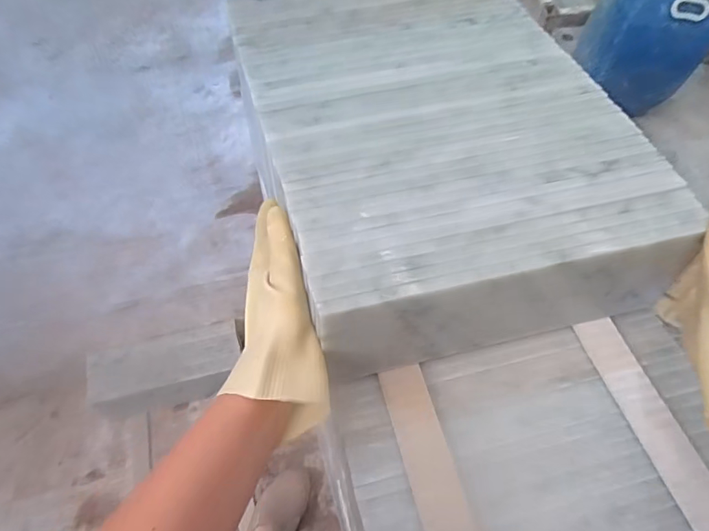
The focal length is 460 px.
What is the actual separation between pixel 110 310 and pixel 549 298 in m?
0.790

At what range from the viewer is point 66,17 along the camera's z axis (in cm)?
48.8

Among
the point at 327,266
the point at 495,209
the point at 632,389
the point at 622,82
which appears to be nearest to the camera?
the point at 327,266

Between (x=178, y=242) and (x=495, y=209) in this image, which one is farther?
(x=178, y=242)

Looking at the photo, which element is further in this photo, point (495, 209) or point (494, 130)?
point (494, 130)

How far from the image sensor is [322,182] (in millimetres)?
360

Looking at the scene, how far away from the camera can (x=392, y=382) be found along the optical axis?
37.9 centimetres

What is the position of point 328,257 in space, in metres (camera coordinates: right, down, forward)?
(-0.019, -0.005, 0.320)

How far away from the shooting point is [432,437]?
0.355 meters

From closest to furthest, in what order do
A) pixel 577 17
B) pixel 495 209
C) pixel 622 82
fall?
pixel 495 209, pixel 622 82, pixel 577 17

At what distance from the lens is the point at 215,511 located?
268 mm

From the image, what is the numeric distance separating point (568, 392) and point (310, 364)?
221mm

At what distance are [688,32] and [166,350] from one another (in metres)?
1.781

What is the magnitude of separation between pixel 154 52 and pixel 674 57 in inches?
66.64

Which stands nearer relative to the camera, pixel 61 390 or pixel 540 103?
pixel 540 103

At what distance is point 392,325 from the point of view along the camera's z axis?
13.10 inches

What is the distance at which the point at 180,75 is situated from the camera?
1.856ft

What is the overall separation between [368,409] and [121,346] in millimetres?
728

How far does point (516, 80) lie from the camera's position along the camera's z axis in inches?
17.06

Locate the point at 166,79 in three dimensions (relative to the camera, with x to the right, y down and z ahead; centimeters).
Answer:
(-23.7, -23.2, 56.6)

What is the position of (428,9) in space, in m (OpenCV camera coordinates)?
(0.078, -0.273, 0.503)

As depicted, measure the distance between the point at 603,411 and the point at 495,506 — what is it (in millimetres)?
127

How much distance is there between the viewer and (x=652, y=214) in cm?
35.6
